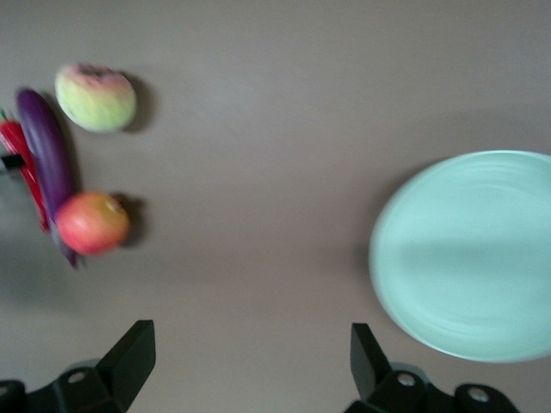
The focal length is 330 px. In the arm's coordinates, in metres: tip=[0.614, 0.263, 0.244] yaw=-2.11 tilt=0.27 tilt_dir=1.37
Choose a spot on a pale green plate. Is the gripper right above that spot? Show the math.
Pale green plate: pixel (469, 255)
Spot straight below the gripper: (317, 218)
Offset right in the image: about 0.164 m
Offset up in the image: about -0.031 m
Image right, in the arm's axes = (cos(yaw), sin(yaw)) = (cos(-2.11), sin(-2.11)) = (-0.513, -0.858)
Image up, in the arm's axes = (-sin(yaw), cos(yaw)) = (0.858, -0.513)
Move = offset right * image right + offset up * image up = 0.164 * (-0.513, -0.858) + (-0.031) * (0.858, -0.513) = (-0.111, -0.125) m
New position = tip + move = (0.614, 0.263) + (-0.111, -0.125) = (0.503, 0.138) m
Length of the move = sqrt((-0.111)^2 + (-0.125)^2) = 0.167 m
Lined up (within 0.02 m)? 0.167 >= 0.02, so no
